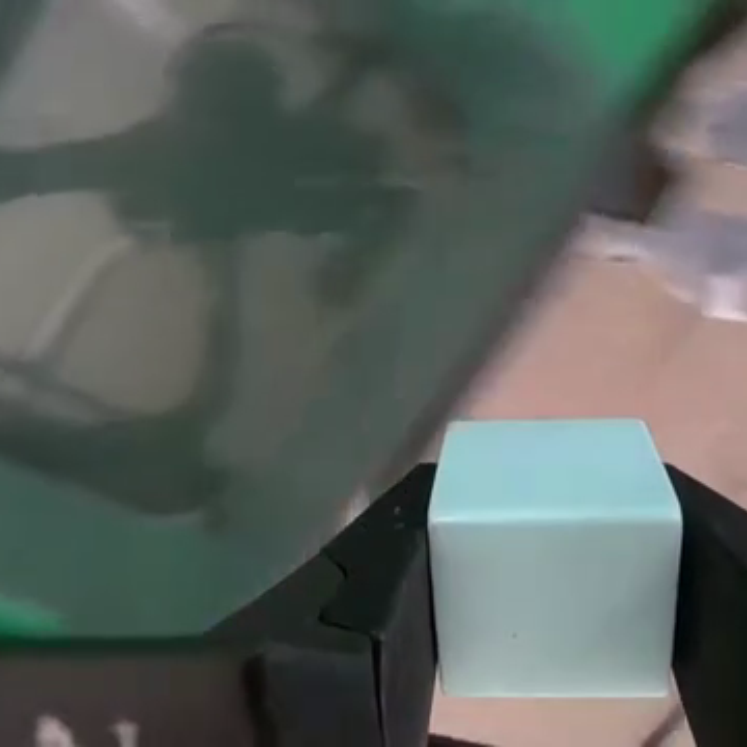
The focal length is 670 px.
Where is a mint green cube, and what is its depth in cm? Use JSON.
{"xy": [555, 550], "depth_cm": 8.3}
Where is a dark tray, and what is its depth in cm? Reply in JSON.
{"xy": [160, 312], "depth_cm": 22.2}
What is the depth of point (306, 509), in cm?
27.5
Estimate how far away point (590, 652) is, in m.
0.089
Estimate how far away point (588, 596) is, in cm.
8.5
